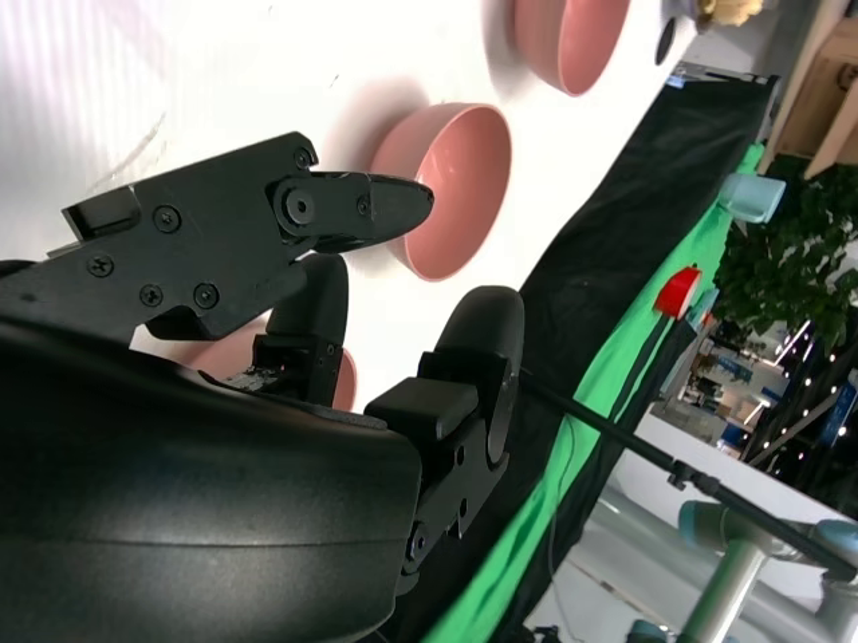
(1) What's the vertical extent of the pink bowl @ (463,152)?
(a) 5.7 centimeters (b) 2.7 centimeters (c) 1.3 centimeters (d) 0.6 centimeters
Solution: (a)
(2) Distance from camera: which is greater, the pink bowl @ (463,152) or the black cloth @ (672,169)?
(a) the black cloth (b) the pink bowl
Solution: (a)
